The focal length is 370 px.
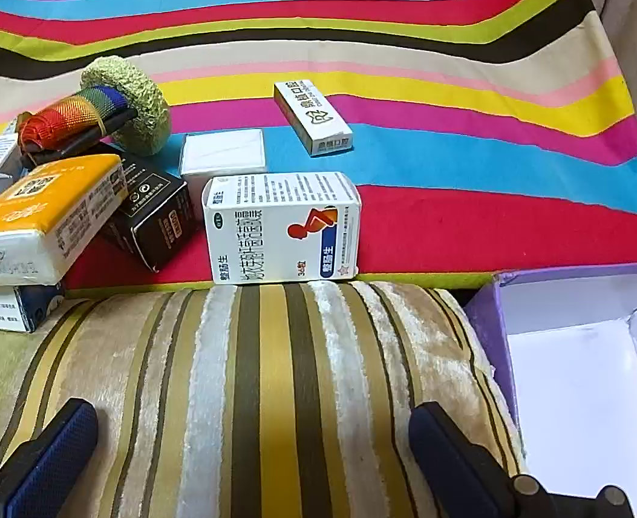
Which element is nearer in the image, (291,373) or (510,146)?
(291,373)

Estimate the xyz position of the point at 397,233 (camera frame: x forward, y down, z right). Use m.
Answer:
(0.215, -0.015, 0.046)

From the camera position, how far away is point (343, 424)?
101 millimetres

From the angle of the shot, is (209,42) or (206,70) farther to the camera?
(209,42)

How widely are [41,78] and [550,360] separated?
0.58m

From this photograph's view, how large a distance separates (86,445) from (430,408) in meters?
0.10

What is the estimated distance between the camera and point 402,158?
25.4 cm

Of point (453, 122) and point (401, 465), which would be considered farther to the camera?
point (453, 122)

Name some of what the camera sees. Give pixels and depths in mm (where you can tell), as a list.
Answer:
- cushion (259,450): 90 mm
- flat white packet (223,152): 182 mm
- bright striped cloth (259,16): 401 mm
- open purple box (623,378)
- white medicine box (284,227): 152 mm
- black box (151,214): 159 mm

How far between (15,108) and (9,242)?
0.33m

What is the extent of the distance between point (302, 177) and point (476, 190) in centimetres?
14.2

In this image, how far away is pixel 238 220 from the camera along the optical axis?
146mm

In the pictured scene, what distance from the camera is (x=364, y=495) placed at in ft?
0.28

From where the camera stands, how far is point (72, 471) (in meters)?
0.07

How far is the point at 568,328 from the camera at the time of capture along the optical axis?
10.67 inches

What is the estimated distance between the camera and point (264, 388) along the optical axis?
0.11 meters

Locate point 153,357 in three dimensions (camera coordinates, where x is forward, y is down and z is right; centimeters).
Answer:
(11.0, 3.2, -5.3)

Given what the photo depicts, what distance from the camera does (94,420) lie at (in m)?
0.09
